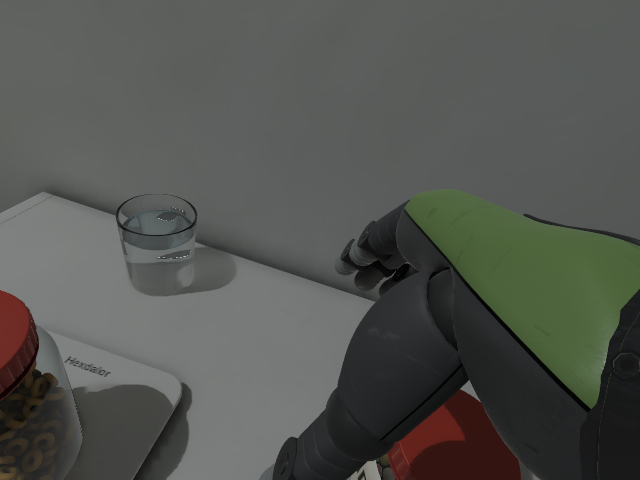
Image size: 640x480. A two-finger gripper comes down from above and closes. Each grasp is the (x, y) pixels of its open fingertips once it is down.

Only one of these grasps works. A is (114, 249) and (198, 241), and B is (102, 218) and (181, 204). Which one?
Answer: A

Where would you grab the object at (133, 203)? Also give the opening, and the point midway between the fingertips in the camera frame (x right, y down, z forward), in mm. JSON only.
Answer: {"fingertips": [[114, 252], [200, 247]], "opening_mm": 90, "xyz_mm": [-185, 11, 411]}

